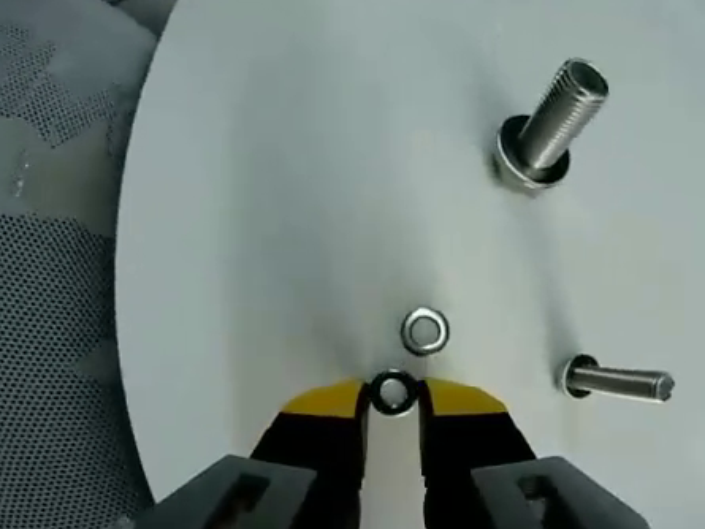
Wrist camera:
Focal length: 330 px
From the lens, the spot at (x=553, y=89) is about 8.9 cm away.
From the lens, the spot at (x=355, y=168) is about 15.0 cm away.
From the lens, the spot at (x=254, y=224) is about 14.9 cm away.
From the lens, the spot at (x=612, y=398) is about 11.6 cm away.
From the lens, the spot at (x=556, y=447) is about 11.5 cm away.
